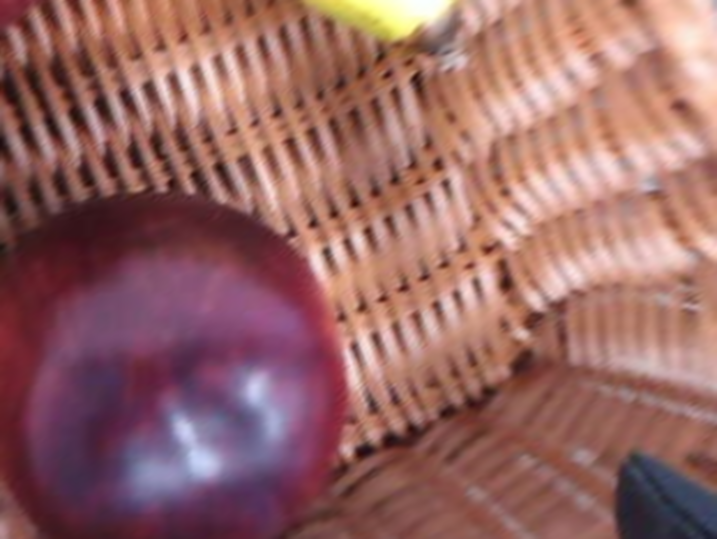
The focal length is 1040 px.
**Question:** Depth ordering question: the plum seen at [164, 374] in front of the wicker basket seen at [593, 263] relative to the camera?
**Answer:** Yes

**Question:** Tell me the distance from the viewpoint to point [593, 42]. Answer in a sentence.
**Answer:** The scene depth at point [593, 42] is 19.5 cm.

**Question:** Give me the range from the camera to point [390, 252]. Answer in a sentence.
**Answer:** The scene depth at point [390, 252] is 22.5 cm.

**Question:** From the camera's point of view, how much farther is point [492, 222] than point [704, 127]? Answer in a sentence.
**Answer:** The distance from the camera to point [492, 222] exceeds that to point [704, 127] by 4.1 cm.

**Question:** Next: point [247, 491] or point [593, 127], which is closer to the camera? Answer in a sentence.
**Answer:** Looking at point [247, 491] and point [593, 127], the camera sits closer to point [247, 491].

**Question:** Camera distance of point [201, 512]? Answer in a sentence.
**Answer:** From the lens, point [201, 512] is about 15.4 cm away.

